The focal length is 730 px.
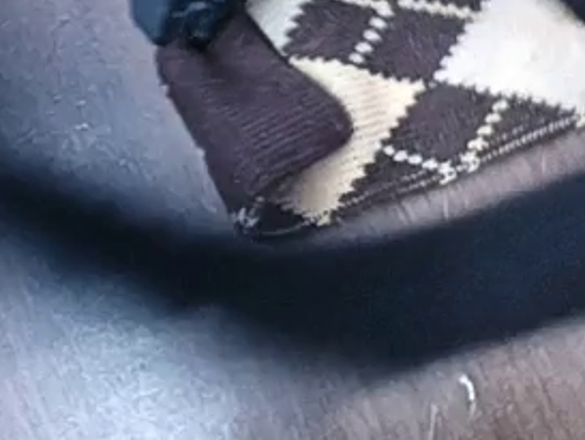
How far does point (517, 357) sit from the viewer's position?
14.1cm

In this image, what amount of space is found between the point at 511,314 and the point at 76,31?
0.409ft

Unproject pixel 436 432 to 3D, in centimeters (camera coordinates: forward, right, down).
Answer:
(14.1, 2.9, 4.3)

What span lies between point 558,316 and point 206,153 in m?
0.081

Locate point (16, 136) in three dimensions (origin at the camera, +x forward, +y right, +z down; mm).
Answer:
(172, -69, -20)

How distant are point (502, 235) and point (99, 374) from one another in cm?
9.1

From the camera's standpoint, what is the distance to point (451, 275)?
0.482 ft

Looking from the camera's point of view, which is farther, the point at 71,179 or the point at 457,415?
the point at 71,179

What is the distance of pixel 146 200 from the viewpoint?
0.532ft

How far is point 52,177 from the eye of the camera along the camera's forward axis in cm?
16.8

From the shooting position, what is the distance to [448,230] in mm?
149

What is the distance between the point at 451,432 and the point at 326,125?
2.63 inches

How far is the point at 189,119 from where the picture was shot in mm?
157

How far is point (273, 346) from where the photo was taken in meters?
0.150

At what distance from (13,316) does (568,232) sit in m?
0.125

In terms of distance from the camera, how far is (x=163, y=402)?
0.152m

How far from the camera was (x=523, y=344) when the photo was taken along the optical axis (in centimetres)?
14.1

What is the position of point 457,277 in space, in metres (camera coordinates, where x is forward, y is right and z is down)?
(0.147, 0.034, 0.012)

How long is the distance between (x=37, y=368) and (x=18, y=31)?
8.9 cm
